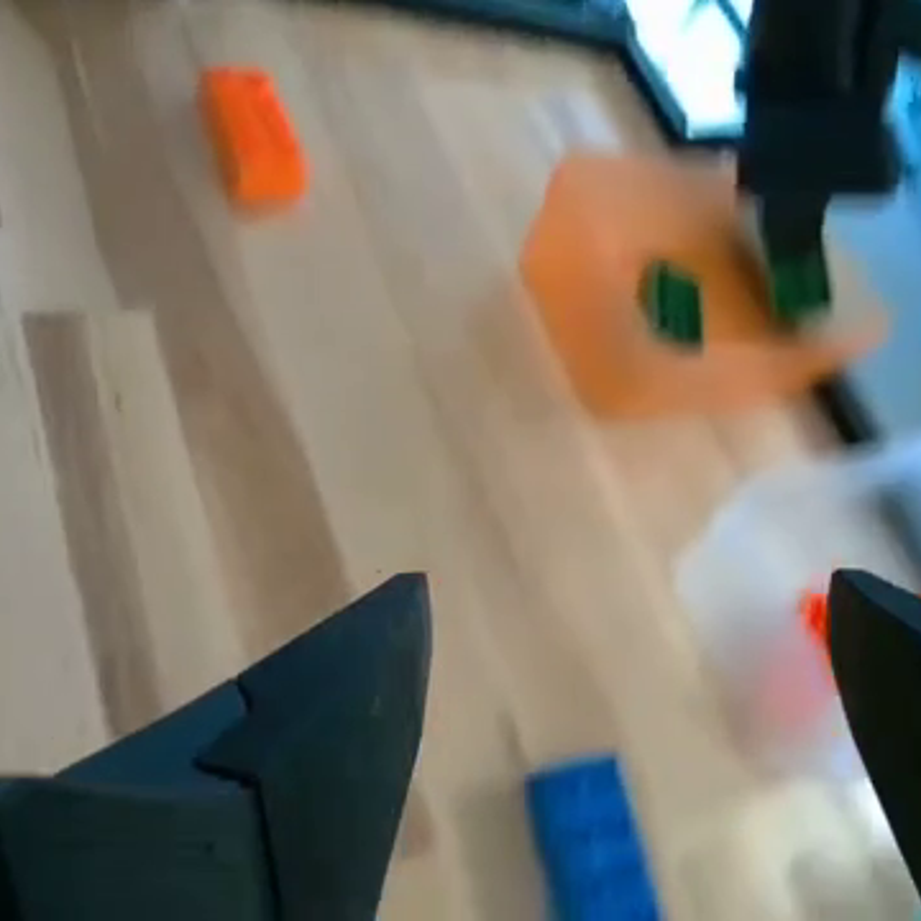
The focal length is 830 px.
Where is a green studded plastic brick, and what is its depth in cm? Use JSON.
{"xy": [674, 303], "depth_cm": 46.6}
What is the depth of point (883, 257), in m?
2.598
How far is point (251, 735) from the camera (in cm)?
6.4
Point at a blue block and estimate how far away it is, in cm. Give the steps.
Location: (587, 835)
Edge pixels: (542, 859), (638, 833)
Span in the image = √((638 - 542)² + (859 - 833)²) = 99 px
Real span ≈ 3.5 cm
Depth = focal length × real span / span in the image = 830 × 3.5 / 99 = 29.3 cm
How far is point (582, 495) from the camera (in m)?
0.389
